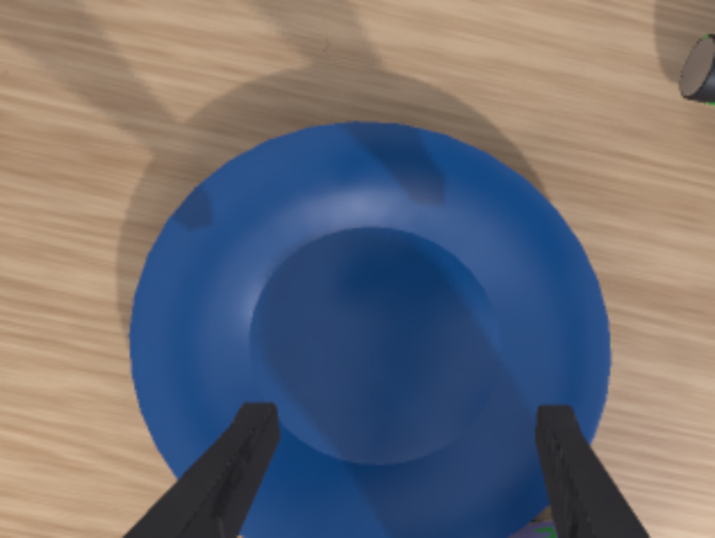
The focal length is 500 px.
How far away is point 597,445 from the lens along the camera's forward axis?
19.3 cm

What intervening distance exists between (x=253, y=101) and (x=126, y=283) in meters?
0.086

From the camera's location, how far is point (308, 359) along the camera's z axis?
0.199 metres

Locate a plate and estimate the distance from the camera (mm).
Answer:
(372,340), 192 mm

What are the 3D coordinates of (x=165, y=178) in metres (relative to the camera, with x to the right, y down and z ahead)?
(-0.069, -0.034, 0.194)

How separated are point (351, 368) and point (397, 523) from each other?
63mm

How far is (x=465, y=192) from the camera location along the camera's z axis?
0.535ft

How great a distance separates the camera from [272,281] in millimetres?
193

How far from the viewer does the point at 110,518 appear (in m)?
0.236

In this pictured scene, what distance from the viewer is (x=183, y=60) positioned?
18.1 cm

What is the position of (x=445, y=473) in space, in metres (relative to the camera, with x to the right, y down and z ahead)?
(0.036, 0.079, 0.198)

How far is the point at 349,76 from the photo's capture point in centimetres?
17.3

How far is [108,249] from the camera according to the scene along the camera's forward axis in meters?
0.205
